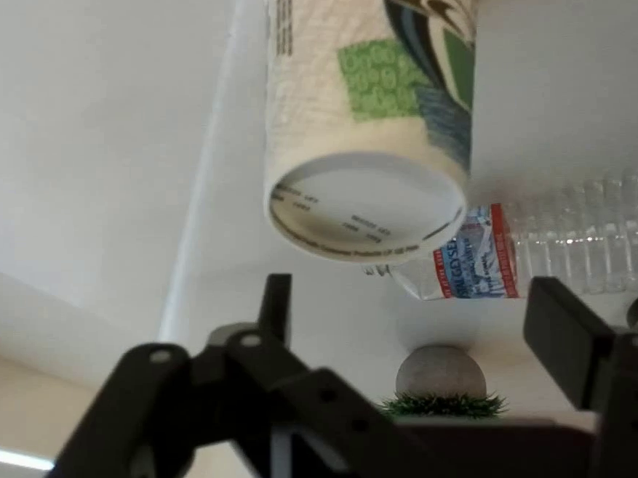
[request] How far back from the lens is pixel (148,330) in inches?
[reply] 22.7
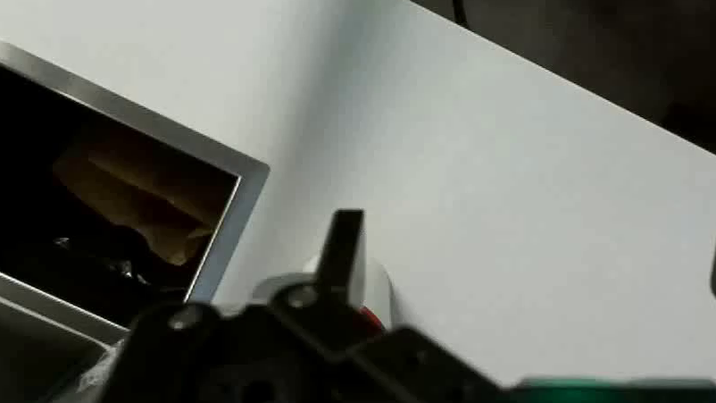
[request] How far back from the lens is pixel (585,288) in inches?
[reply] 19.5
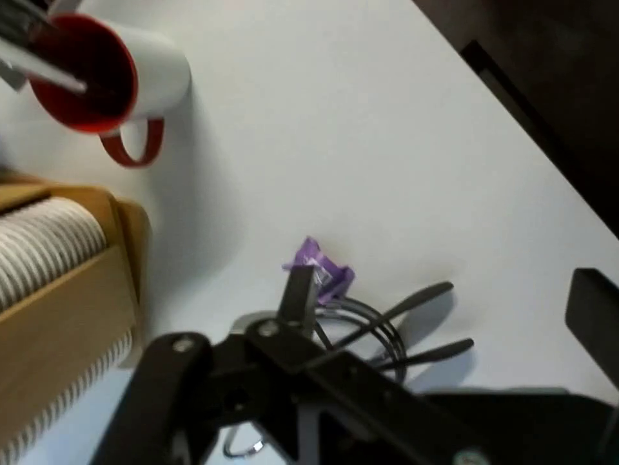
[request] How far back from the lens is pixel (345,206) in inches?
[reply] 19.4
